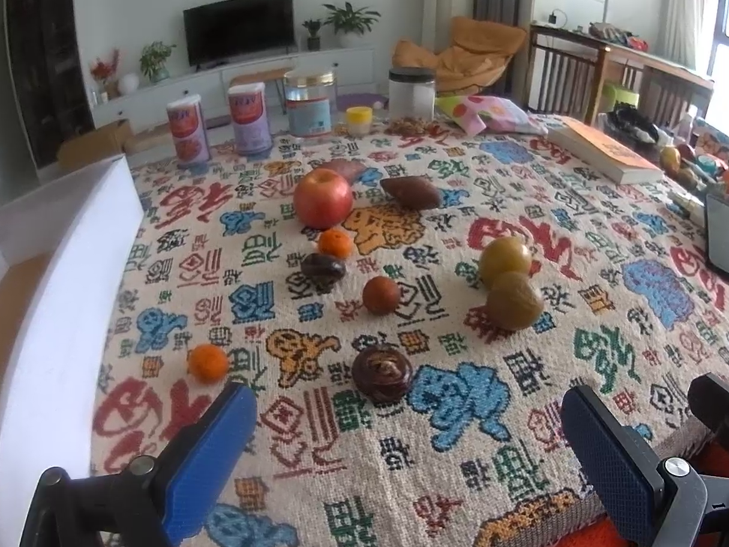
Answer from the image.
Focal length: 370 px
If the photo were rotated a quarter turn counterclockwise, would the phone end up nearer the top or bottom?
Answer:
Top
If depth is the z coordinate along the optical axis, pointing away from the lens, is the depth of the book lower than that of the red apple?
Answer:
No
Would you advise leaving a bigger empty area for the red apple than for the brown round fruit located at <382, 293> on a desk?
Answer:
Yes
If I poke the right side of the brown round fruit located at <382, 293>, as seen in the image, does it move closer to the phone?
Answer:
No
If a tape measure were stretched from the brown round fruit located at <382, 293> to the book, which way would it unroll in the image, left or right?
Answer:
Right
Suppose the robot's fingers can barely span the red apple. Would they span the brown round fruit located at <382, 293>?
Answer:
Yes
